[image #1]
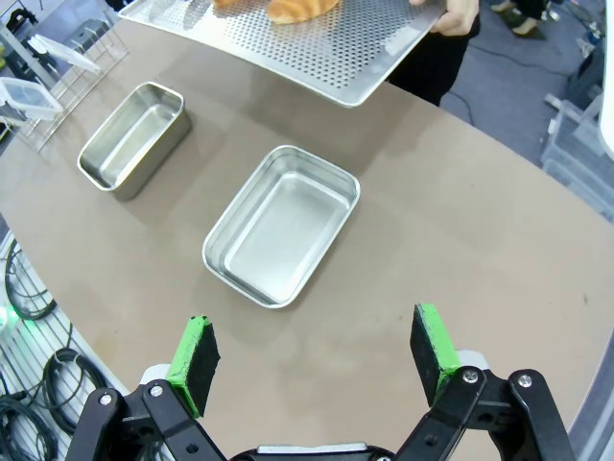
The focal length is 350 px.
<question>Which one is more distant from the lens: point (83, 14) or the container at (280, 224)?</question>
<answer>Looks like point (83, 14).</answer>
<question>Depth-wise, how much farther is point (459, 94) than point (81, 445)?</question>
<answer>My estimate is 1563 millimetres.</answer>
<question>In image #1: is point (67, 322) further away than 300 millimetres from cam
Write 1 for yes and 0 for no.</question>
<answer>1</answer>
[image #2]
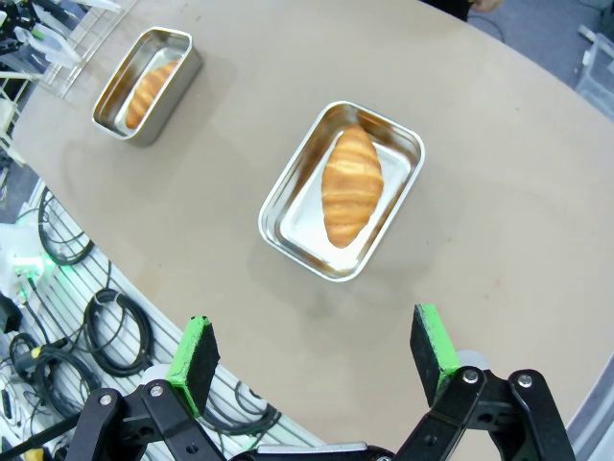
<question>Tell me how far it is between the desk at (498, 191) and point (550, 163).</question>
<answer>About 93 millimetres, straight-line.</answer>
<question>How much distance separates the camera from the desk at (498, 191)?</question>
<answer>Estimated at 386 millimetres.</answer>
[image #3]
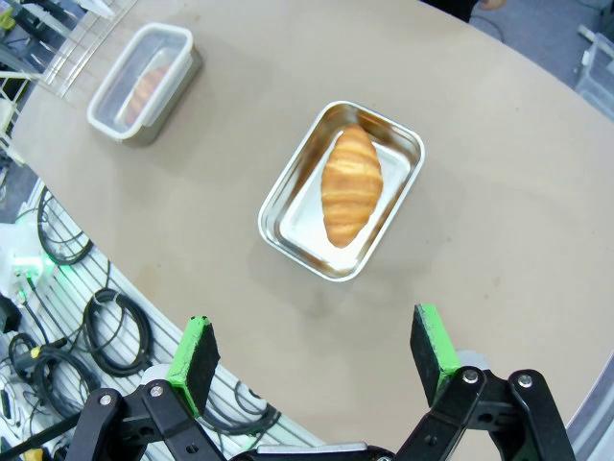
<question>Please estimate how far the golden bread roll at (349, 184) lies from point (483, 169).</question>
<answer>About 178 millimetres.</answer>
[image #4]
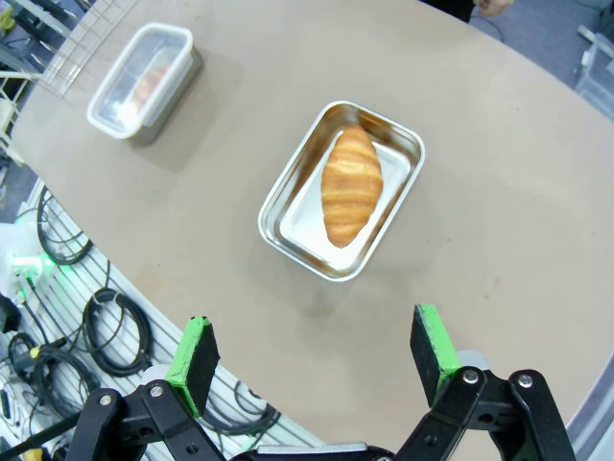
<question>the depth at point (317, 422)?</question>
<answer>I'd say 399 millimetres.</answer>
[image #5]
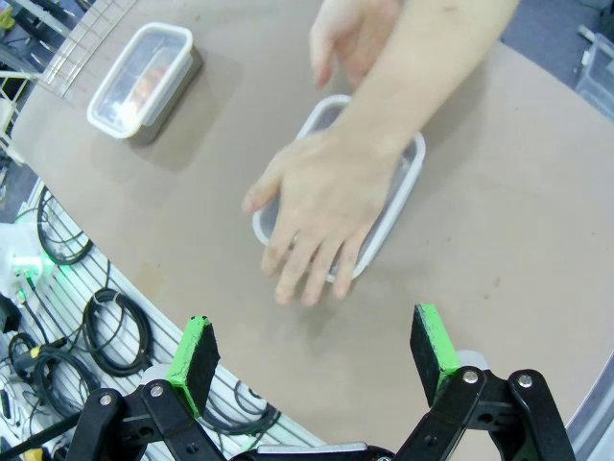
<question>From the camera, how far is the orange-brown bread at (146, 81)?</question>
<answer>Approximately 459 millimetres.</answer>
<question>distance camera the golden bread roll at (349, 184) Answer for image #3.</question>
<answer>It's roughly 372 millimetres from the lens.</answer>
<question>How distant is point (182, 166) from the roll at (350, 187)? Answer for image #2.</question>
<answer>Looks like 251 millimetres.</answer>
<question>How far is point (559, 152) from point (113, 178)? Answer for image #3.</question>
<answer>663 millimetres or so.</answer>
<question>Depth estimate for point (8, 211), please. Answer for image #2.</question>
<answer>Close to 1743 millimetres.</answer>
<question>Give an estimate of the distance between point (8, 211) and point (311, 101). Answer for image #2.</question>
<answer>I get 2422 millimetres.</answer>
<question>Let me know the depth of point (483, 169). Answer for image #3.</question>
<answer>Estimated at 392 millimetres.</answer>
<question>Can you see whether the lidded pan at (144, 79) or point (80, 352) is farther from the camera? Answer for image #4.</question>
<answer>Point (80, 352), I'd say.</answer>
